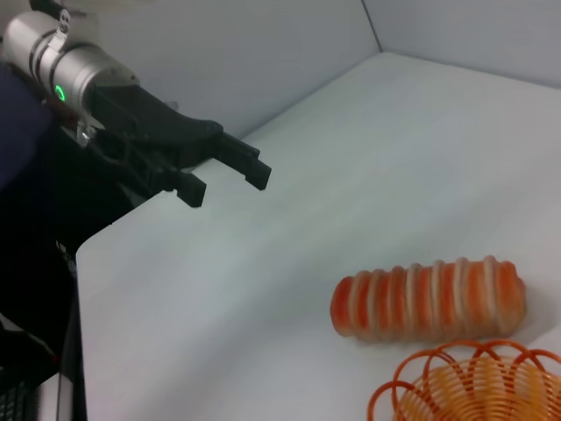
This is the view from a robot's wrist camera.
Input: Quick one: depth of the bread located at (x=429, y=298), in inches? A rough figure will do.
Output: From the viewpoint of this photo, the bread located at (x=429, y=298) is 15in away.
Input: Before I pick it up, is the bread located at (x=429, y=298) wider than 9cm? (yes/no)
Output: no
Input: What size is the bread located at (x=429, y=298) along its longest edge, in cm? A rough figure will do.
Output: Tip to tip, the bread located at (x=429, y=298) measures about 14cm.
